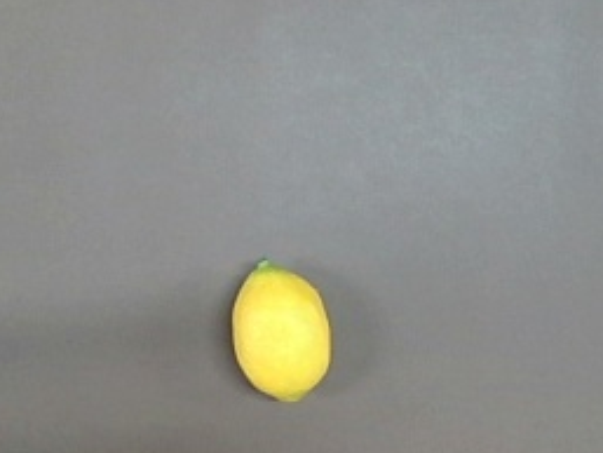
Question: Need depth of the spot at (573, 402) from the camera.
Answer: It's about 61.3 centimeters away.

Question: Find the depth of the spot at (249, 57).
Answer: 60.1 centimeters, roughly.

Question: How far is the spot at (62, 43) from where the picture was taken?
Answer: It's roughly 59.8 centimeters from the lens.

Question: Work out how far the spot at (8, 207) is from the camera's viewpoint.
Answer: Roughly 60.1 centimeters.

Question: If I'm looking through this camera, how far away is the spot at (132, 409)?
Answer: I'd estimate 60.7 centimeters.

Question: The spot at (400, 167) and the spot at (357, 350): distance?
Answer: Approximately 12.5 centimeters.

